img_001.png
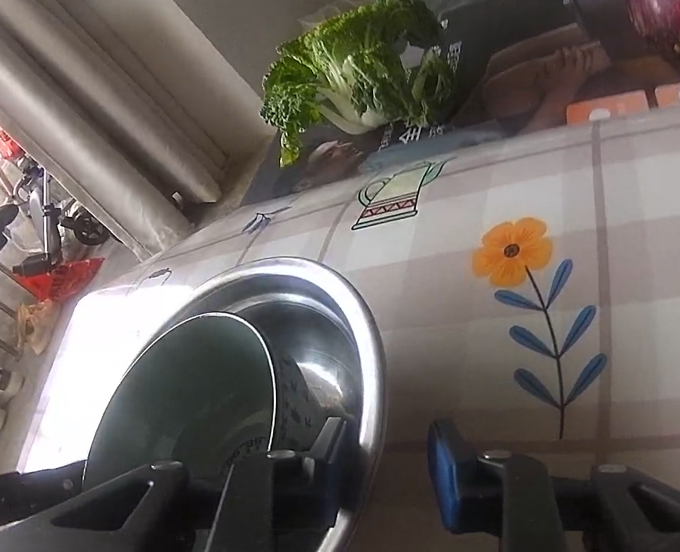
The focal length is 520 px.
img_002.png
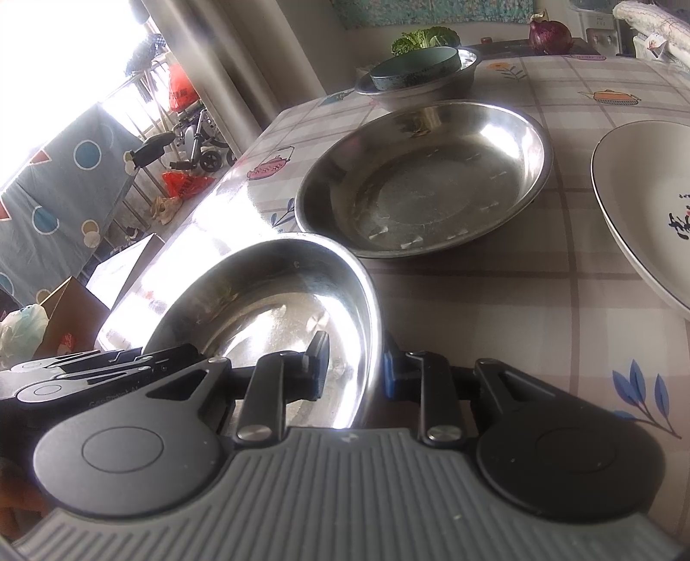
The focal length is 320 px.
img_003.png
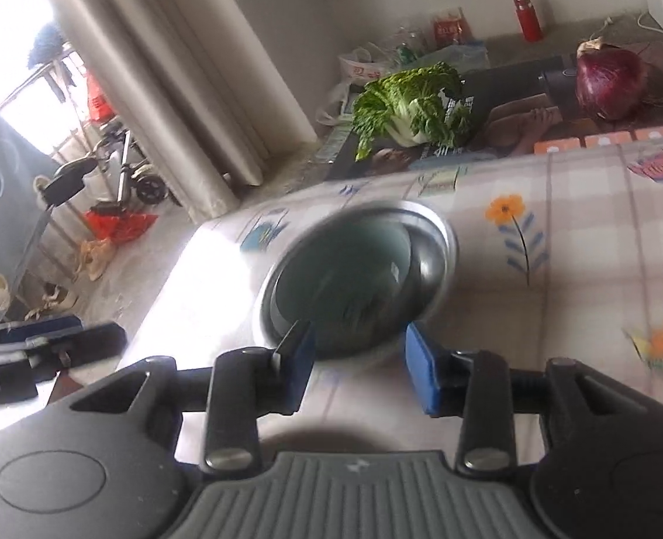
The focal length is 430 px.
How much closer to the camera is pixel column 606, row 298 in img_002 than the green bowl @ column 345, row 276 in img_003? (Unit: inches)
8.2 in
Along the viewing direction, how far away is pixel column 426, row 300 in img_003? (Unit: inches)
~11.2 in
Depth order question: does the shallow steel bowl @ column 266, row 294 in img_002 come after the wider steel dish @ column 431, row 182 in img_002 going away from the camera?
No
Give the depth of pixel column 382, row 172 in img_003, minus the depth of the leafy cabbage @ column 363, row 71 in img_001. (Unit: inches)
8.9 in
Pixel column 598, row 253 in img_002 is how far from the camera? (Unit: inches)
~5.8 in
